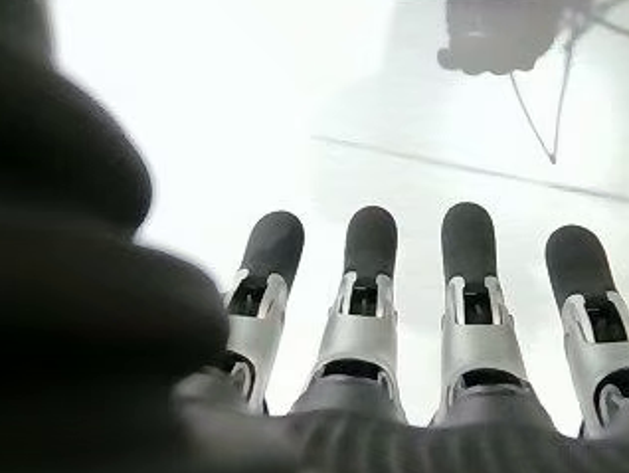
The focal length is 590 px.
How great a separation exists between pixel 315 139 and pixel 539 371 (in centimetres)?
29.0

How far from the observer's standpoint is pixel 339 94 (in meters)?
0.536

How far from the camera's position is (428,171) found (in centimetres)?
51.4

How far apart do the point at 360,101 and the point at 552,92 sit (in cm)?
16.6

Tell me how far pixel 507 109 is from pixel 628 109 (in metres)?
0.092

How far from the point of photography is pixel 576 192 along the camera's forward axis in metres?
0.464

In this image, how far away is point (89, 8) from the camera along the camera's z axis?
0.605m

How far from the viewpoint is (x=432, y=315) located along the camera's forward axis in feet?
1.756

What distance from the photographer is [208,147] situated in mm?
596

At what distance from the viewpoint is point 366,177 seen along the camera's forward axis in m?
0.539

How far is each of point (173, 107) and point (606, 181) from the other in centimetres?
41.1

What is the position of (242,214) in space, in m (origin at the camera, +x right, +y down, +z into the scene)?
(-0.071, -0.022, 0.593)

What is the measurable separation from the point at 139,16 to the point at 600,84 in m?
0.433

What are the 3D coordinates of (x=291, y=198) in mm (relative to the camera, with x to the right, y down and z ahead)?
(-22, -36, 569)

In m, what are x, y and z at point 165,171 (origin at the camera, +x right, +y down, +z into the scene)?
(-0.151, -0.067, 0.616)

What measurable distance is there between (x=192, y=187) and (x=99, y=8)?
0.196 meters

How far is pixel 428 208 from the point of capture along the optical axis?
518mm

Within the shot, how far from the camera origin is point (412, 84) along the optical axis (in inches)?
19.97
